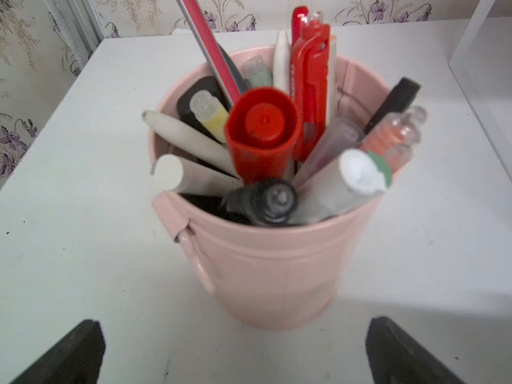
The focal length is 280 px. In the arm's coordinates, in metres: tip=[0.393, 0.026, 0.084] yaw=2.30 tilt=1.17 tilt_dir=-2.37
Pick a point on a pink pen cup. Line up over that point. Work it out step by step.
Pink pen cup: at (273, 265)
Where the gripper would land: (250, 366)
Gap right in the picture ≈ 0.013 m
Gap up in the picture ≈ 0.015 m
Picture right, in the arm's axes = (cos(yaw), sin(yaw)) = (cos(2.30), sin(2.30)) = (-0.666, 0.746)
Picture up, in the arm's axes = (-sin(yaw), cos(yaw)) = (-0.746, -0.666)
Move = gap right × picture right + gap up × picture up = 0.013 × (-0.666, 0.746) + 0.015 × (-0.746, -0.666) = (-0.020, 0.000) m
Goal = tip + move = (0.393, 0.026) + (-0.020, 0.000) = (0.373, 0.026) m
Distance to move = √((-0.020)² + 0.000²) = 0.02000 m
Already lined up (within 0.02 m)? 0.02000 ≥ 0.02, so no
